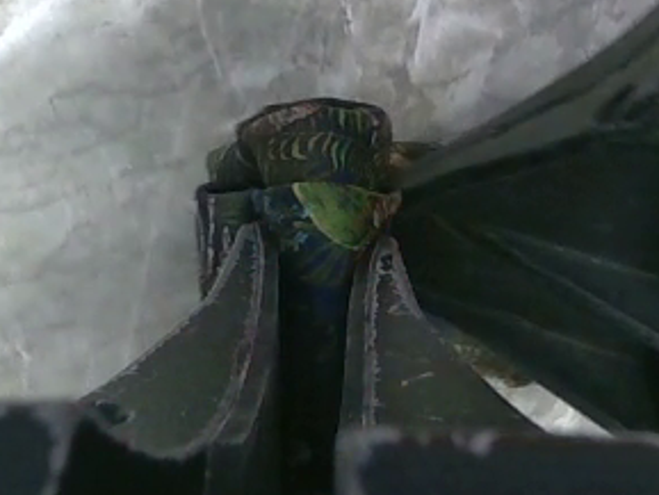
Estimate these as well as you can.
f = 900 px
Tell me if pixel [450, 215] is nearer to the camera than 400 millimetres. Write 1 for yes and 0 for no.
1

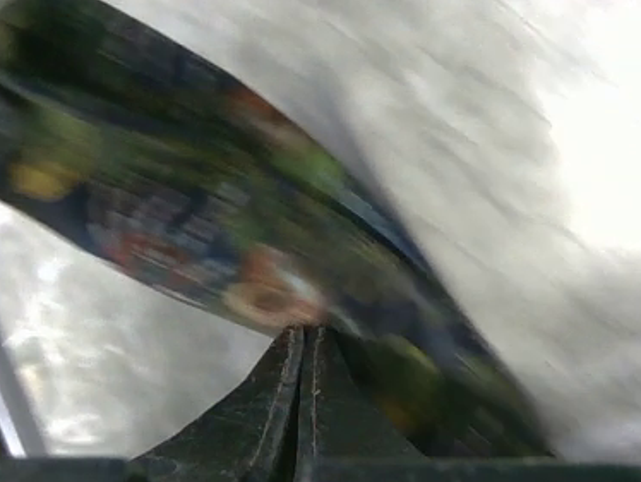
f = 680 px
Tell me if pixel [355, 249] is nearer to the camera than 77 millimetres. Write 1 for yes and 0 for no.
0

